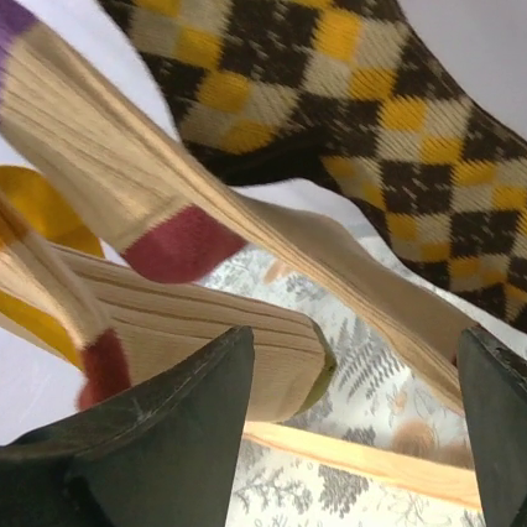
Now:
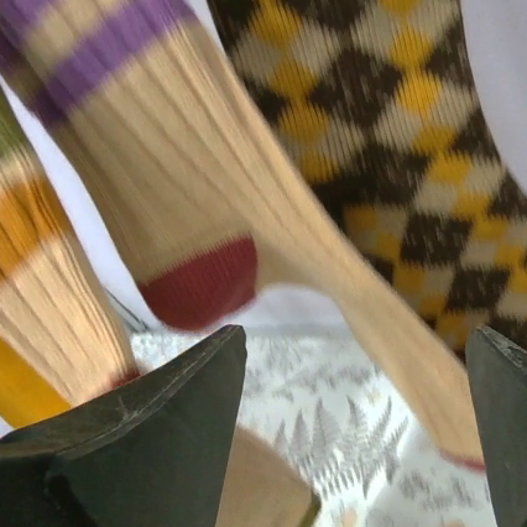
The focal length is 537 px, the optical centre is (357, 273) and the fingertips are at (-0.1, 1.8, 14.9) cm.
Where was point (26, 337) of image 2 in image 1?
[32, 300]
